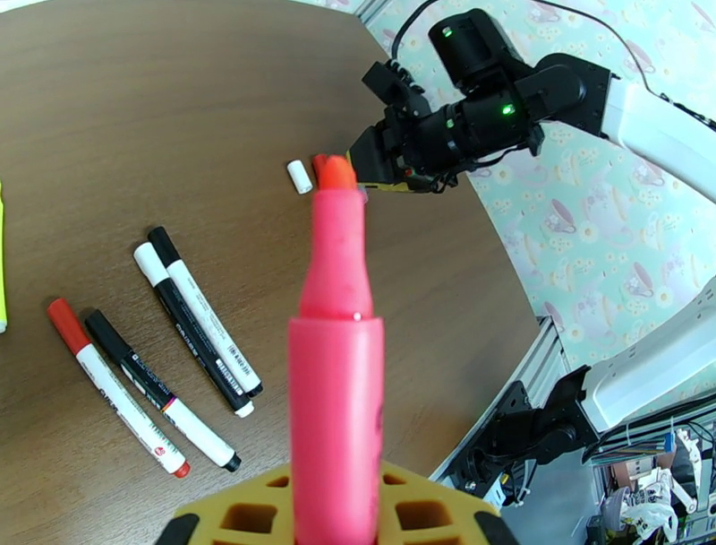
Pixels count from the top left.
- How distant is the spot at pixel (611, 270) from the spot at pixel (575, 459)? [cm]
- Approximately 34.9 centimetres.
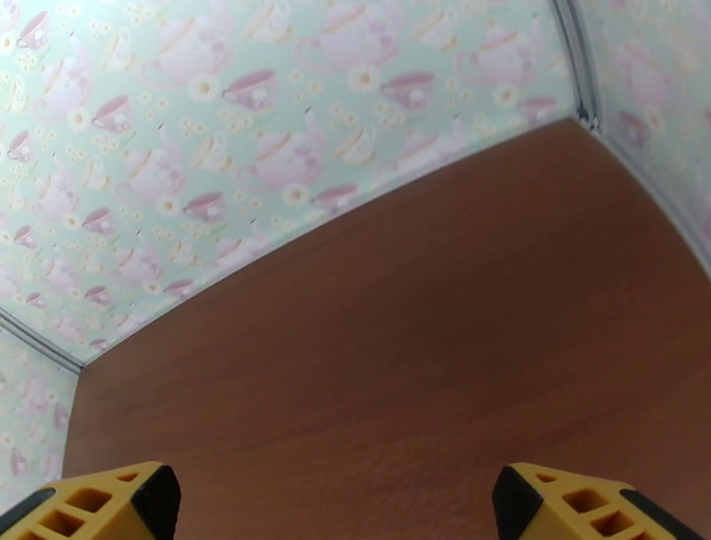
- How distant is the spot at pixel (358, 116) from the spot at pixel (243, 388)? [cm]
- Approximately 35.3 centimetres.
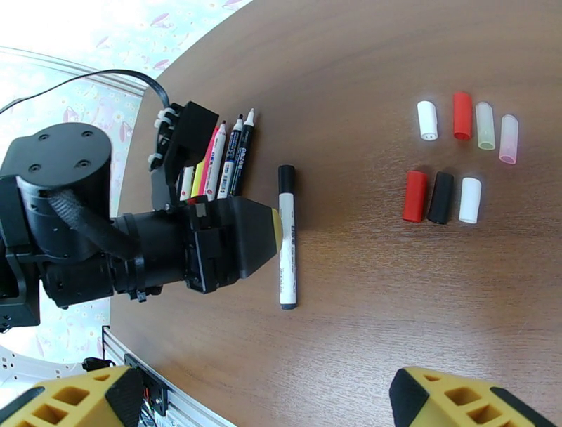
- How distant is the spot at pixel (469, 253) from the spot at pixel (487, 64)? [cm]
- Approximately 17.1 centimetres.
